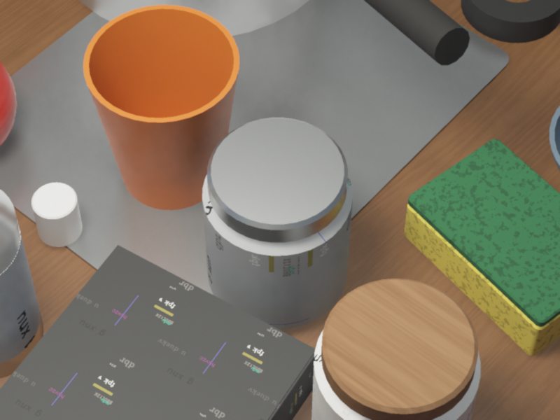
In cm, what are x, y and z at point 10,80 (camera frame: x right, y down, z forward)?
(-15.5, -7.5, 84.4)

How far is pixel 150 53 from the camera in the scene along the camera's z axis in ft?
2.709

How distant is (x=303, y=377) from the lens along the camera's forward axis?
2.445 ft

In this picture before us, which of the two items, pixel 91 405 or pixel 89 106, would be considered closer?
pixel 91 405

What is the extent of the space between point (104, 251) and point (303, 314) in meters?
0.124

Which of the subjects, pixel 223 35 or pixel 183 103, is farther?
pixel 183 103

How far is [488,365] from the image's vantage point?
786 mm

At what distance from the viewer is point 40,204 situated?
80.9 centimetres

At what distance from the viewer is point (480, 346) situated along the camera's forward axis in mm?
792

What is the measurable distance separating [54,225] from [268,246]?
0.143m

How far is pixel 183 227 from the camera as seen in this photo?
83.5 cm

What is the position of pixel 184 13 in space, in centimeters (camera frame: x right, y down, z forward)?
(-5.3, -10.8, 80.5)

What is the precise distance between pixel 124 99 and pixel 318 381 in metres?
0.229

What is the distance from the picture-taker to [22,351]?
772 millimetres

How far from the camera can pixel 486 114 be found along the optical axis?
2.911 feet

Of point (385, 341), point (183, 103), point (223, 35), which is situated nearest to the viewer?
point (385, 341)

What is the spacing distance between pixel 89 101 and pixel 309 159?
0.662 feet

